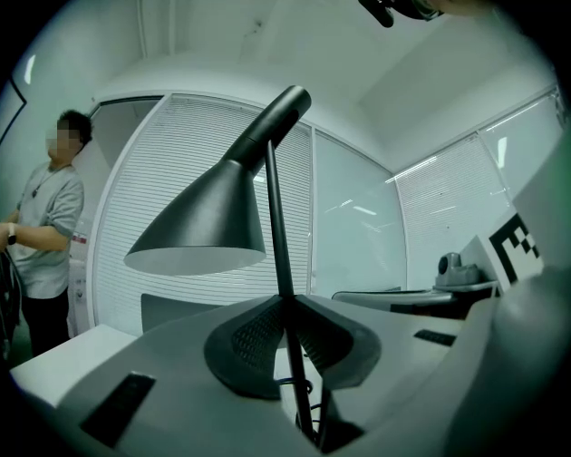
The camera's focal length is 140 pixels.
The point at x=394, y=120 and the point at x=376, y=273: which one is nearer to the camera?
The point at x=376, y=273
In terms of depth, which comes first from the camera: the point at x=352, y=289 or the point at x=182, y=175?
The point at x=182, y=175
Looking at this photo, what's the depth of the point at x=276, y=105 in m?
0.132 metres
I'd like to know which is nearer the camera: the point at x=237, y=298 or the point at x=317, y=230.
The point at x=237, y=298
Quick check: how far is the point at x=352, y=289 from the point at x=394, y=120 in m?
2.289 metres
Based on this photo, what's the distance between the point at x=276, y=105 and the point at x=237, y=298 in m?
0.692 metres
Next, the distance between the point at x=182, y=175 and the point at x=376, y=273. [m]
1.487 metres
